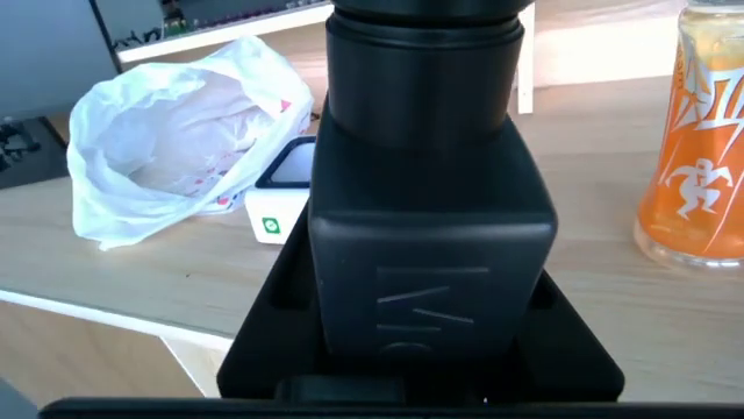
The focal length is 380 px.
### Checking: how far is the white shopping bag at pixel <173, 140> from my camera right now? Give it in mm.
636 mm.

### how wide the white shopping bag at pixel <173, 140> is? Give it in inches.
12.5 in.

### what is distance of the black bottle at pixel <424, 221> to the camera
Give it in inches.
2.2 in.

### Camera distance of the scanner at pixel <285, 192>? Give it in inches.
13.3 in.

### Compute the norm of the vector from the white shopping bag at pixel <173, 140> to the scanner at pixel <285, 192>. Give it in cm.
40.4 cm.

